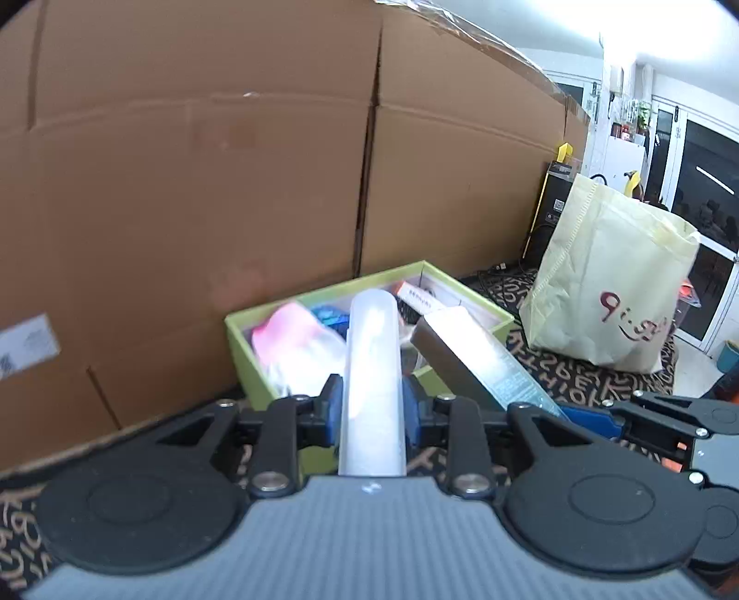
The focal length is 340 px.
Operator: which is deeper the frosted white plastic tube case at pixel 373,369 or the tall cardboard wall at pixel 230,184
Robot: The tall cardboard wall
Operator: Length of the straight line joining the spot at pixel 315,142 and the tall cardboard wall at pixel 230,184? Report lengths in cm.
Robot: 10.0 cm
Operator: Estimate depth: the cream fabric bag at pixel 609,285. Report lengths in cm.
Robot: 38.7 cm
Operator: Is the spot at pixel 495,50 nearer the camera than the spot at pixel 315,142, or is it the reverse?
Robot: The spot at pixel 315,142
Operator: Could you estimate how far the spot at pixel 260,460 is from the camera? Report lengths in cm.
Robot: 6.7 cm
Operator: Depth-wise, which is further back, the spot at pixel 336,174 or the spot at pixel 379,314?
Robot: The spot at pixel 336,174
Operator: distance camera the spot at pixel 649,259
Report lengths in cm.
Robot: 32.7 cm
